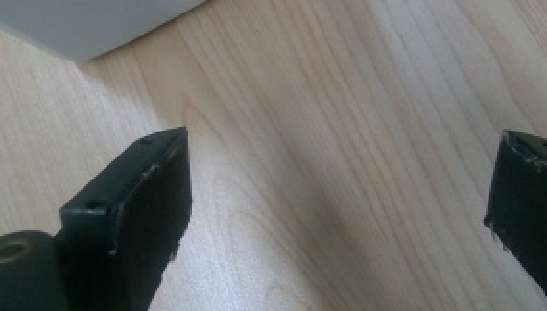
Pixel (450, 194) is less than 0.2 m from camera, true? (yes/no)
Yes
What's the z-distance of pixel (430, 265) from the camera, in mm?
146 mm
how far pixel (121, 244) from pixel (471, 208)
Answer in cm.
12.4 cm
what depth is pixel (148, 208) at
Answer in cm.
7.8 cm
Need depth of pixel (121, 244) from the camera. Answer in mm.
68 mm
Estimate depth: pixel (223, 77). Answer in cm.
16.4 cm
